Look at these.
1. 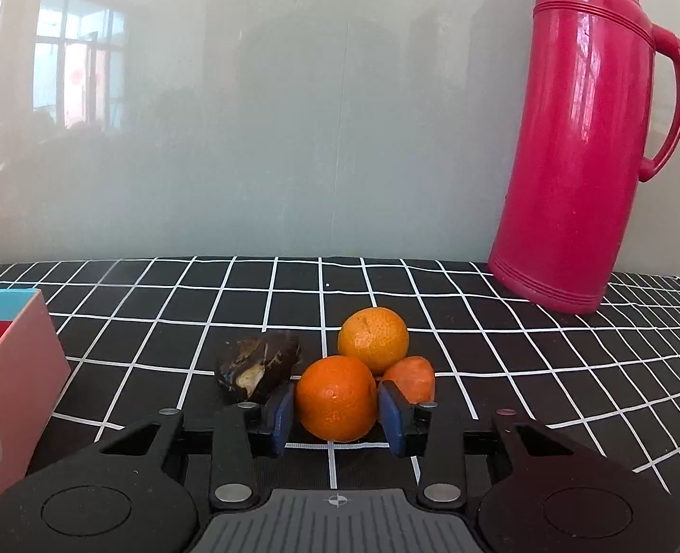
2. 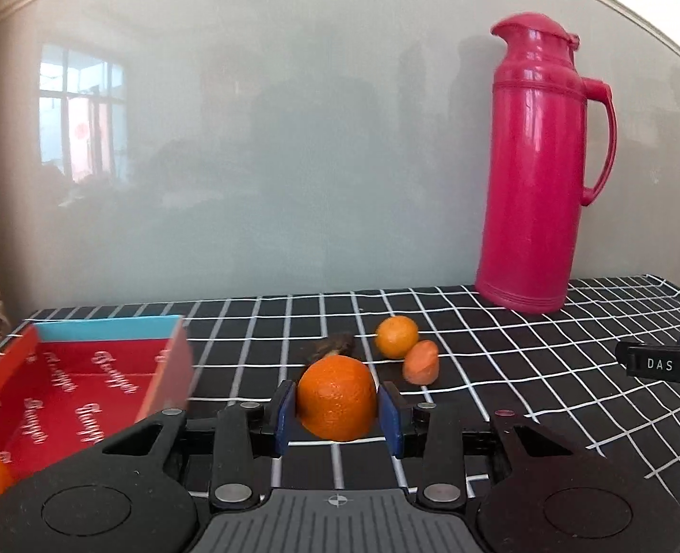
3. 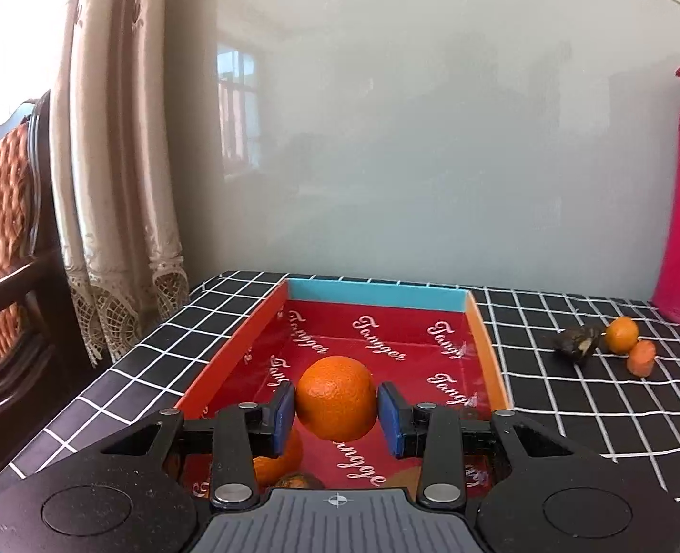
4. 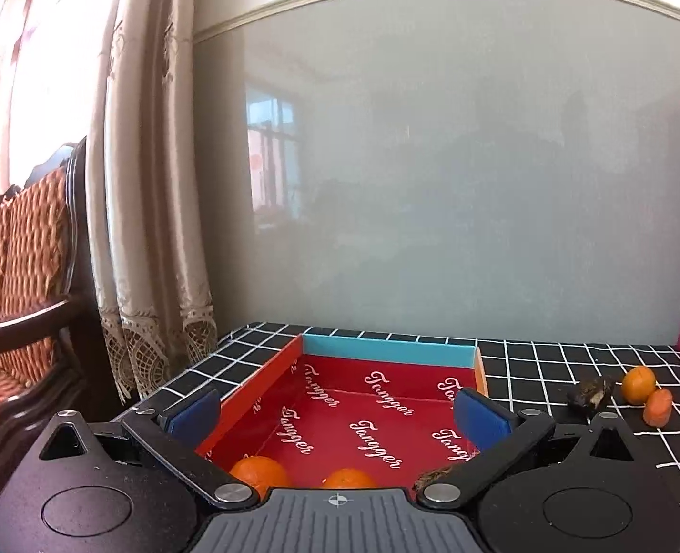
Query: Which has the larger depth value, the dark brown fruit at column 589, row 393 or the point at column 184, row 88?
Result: The point at column 184, row 88 is further away.
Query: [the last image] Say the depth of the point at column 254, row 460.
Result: Around 18.5 cm.
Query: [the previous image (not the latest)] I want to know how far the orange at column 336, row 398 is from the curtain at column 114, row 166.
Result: Roughly 50.9 cm in a straight line.
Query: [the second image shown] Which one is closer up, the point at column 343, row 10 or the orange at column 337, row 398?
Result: That's the orange at column 337, row 398.
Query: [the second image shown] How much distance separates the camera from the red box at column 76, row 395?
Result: Around 23.9 cm.
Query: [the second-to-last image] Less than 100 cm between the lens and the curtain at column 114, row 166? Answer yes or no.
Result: Yes
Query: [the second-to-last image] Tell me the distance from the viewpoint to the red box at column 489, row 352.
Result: Depth: 20.6 cm.
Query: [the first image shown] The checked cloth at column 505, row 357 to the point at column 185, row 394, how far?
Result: My estimate is 20.1 cm.
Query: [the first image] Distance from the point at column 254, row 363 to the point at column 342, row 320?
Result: About 9.7 cm.
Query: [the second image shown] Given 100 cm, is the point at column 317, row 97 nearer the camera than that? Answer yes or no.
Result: Yes
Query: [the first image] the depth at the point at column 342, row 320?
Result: Its depth is about 24.5 cm.
